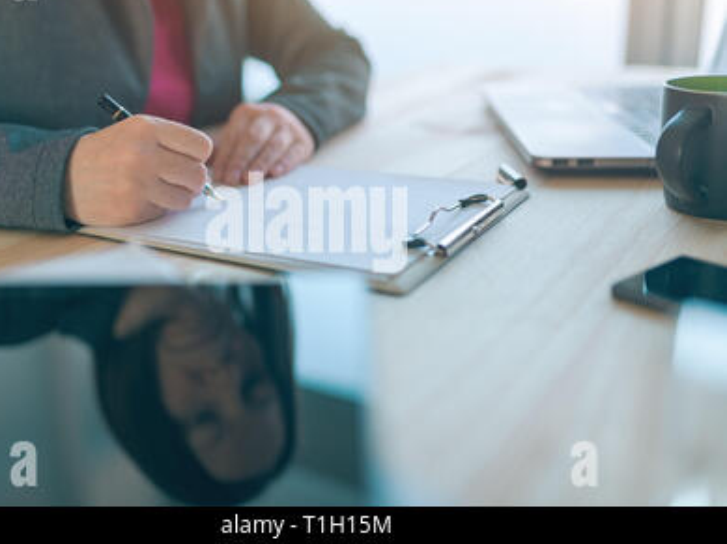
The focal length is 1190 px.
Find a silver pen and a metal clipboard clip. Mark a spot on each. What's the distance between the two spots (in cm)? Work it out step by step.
Silver pen: at (126, 114), depth ≈ 90.3 cm
Metal clipboard clip: at (471, 223), depth ≈ 79.5 cm
Gap across the image ≈ 26.0 cm
Depth gap = 90.3 - 79.5 = 10.8 cm
Straight-line distance = sqrt(gap across the image^2 + depth gap^2) = sqrt(26.0^2 + 10.8^2) = 28.2 cm
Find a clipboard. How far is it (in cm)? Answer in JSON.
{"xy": [419, 232], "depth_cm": 78.2}
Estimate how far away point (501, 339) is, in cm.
66.7
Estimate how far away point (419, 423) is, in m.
0.595
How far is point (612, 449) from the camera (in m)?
0.577
